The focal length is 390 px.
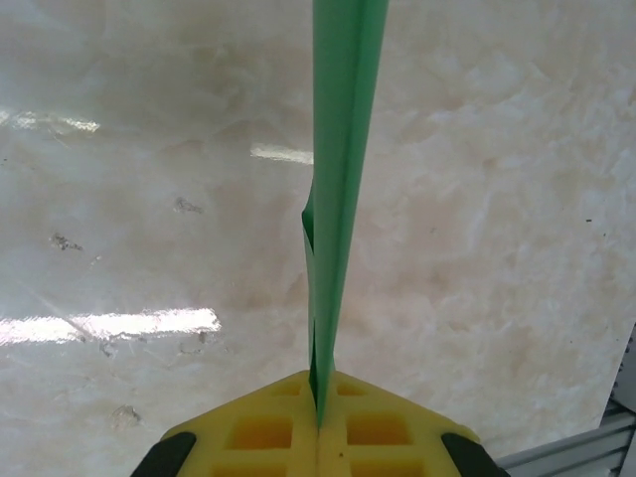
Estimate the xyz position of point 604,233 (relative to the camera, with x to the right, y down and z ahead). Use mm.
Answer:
(251, -8, 338)

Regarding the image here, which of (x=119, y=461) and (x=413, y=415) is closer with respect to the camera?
(x=413, y=415)

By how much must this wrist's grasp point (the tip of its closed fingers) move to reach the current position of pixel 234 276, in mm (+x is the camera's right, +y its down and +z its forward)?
(-45, -18, 111)

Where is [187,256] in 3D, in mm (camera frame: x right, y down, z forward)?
(-64, 7, 192)

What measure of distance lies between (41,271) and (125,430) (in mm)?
95

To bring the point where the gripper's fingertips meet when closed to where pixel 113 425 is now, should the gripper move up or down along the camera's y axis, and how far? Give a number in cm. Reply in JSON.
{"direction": "down", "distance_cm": 5.9}

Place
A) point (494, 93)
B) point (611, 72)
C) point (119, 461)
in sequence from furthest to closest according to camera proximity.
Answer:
1. point (611, 72)
2. point (494, 93)
3. point (119, 461)

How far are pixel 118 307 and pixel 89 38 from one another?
0.116 m

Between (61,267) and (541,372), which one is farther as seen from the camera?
(541,372)

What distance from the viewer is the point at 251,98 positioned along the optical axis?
0.184 meters

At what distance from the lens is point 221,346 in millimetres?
213

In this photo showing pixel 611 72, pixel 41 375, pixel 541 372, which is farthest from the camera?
pixel 541 372

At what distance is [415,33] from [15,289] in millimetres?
230

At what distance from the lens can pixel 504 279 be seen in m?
0.298

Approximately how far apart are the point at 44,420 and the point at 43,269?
3.01 inches

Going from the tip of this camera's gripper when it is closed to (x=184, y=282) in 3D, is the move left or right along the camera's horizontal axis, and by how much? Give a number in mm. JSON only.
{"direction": "left", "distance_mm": 67}

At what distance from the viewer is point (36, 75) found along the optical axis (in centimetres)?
14.8

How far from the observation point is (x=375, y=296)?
0.248 m

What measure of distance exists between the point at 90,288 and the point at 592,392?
47.9 centimetres

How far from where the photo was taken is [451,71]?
0.743 feet

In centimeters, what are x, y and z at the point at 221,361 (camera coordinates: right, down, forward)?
(-5.4, 6.5, 21.5)

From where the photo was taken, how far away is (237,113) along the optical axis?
18.3cm

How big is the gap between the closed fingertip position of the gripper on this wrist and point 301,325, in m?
0.138

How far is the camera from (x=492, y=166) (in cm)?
26.0

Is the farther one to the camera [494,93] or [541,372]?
[541,372]

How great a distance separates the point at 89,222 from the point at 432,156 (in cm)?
18.7

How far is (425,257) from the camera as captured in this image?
257mm
